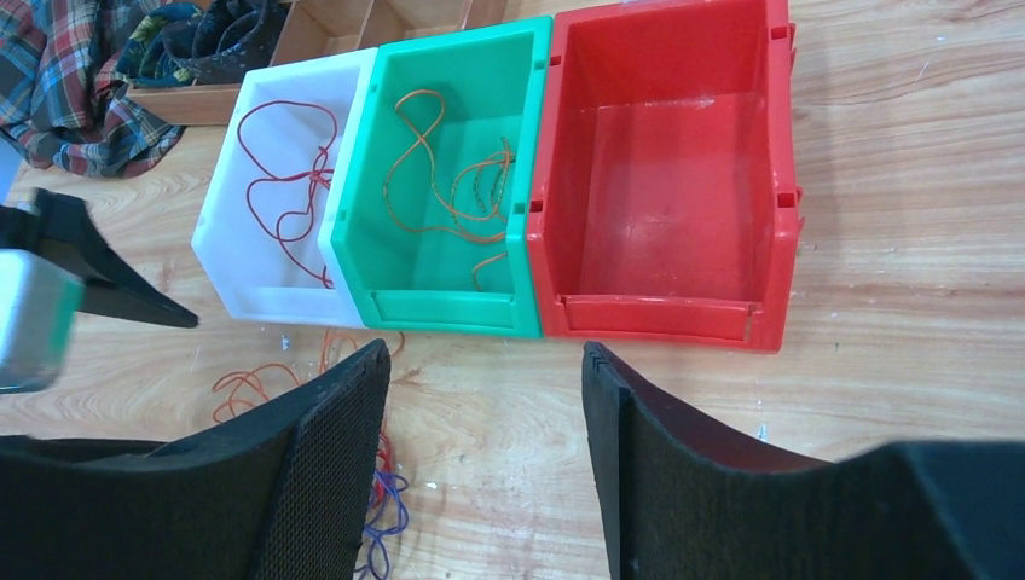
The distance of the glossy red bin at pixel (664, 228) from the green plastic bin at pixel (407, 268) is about 173 mm.
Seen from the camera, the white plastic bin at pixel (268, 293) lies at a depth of 358 mm.
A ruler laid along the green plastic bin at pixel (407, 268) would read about 183 mm.
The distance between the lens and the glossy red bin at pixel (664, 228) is 316 mm.
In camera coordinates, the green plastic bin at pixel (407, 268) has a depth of 363 mm.
